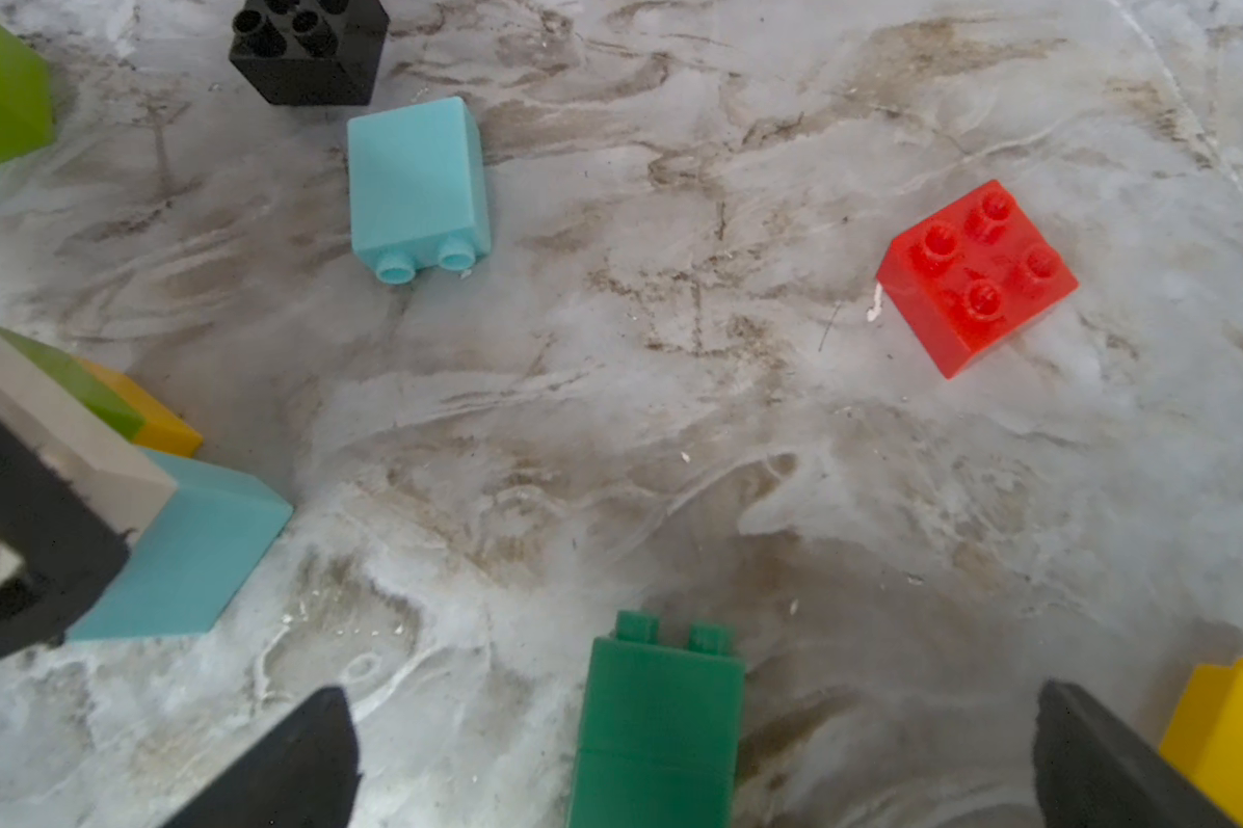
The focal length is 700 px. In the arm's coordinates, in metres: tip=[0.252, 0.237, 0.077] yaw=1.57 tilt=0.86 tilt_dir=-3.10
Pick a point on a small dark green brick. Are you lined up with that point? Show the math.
Small dark green brick: pixel (655, 764)
Spot straight below the gripper: (717, 698)
Offset right in the image ≈ -0.012 m
Offset up in the image ≈ -0.011 m
Image right, in the arm's axes = (cos(yaw), sin(yaw)) = (cos(1.57), sin(1.57)) = (0.001, 1.000)
Image up, in the arm's axes = (-sin(yaw), cos(yaw)) = (-1.000, 0.001)
Move = offset right × image right + offset up × image up = -0.012 × (0.001, 1.000) + (-0.011) × (-1.000, 0.001) = (0.011, -0.012) m
Target = tip + move = (0.252, 0.237) + (0.011, -0.012) = (0.263, 0.225) m
Length of the move = √(0.011² + (-0.012)²) = 0.016 m
Lined up (within 0.02 m)? 0.016 < 0.02, so yes
